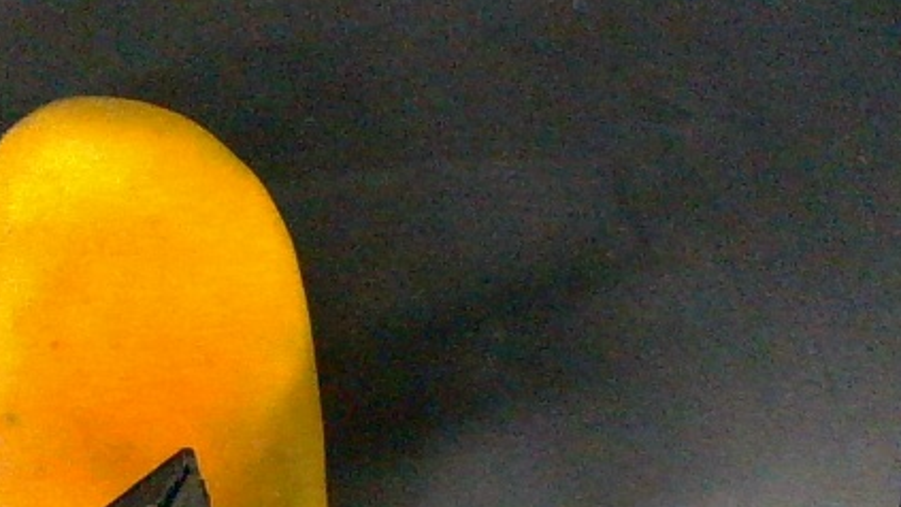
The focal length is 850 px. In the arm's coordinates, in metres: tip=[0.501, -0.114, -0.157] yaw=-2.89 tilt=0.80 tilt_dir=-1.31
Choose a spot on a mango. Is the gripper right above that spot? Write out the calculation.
Mango: pixel (133, 399)
Spot straight below the gripper: (501, 491)
Offset right in the image ≈ -0.060 m
Offset up in the image ≈ 0.011 m
Image right, in the arm's axes = (cos(yaw), sin(yaw)) = (cos(-2.89), sin(-2.89)) = (-0.969, -0.249)
Image up, in the arm's axes = (-sin(yaw), cos(yaw)) = (0.249, -0.969)
Move = offset right × image right + offset up × image up = -0.060 × (-0.969, -0.249) + 0.011 × (0.249, -0.969) = (0.061, 0.004) m
New position = tip + move = (0.501, -0.114) + (0.061, 0.004) = (0.562, -0.110) m
Length of the move = √(0.061² + 0.004²) = 0.061 m
Lined up (within 0.02 m)? 0.061 ≥ 0.02, so no
